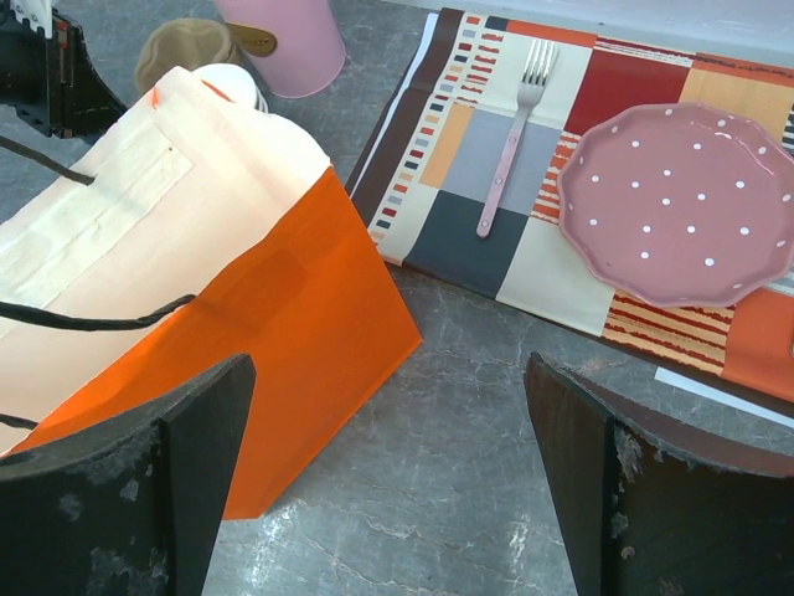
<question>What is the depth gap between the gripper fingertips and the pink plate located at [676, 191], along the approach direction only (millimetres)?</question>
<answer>about 266 millimetres</answer>
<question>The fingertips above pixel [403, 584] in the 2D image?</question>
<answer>yes</answer>
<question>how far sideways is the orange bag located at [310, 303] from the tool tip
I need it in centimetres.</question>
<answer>left 4.1 centimetres</answer>
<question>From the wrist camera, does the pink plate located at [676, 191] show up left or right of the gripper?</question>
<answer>right</answer>
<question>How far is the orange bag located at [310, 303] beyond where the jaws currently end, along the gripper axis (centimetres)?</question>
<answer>about 8.1 centimetres</answer>
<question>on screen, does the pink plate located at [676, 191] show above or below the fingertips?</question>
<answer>above</answer>
